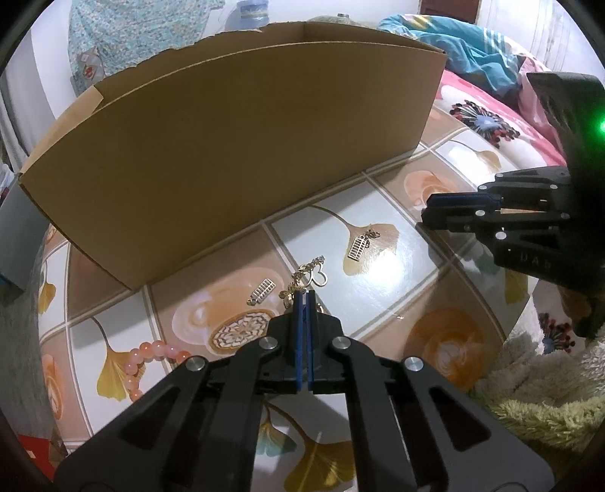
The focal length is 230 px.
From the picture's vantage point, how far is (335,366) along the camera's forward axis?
0.231 ft

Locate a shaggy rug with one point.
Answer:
(548, 397)

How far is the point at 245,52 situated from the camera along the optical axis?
0.216 feet

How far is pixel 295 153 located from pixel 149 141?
0.082m

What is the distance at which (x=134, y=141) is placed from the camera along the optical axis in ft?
0.222

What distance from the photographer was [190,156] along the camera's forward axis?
0.299 feet

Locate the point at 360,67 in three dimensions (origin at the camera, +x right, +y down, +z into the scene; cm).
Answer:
(3.2, -9.6, 10.0)

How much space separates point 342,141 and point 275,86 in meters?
0.069

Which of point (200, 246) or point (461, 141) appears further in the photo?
point (461, 141)

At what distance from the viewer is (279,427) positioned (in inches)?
3.59

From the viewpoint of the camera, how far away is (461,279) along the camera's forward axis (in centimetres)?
13.7

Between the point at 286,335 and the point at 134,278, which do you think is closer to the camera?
the point at 286,335

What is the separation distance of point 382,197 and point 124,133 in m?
0.175

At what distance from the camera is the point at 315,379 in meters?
0.064

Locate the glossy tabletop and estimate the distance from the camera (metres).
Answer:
(397, 273), 0.141 metres

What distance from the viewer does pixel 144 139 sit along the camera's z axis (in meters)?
0.070

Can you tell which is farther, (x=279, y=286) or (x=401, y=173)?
(x=401, y=173)

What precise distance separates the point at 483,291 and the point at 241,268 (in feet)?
0.565

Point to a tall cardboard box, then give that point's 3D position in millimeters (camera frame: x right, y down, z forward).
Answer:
(246, 151), at (-29, -45, 109)

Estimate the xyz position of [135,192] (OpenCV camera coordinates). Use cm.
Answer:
(-7.8, -2.3, 8.5)

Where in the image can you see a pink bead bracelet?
(151, 356)
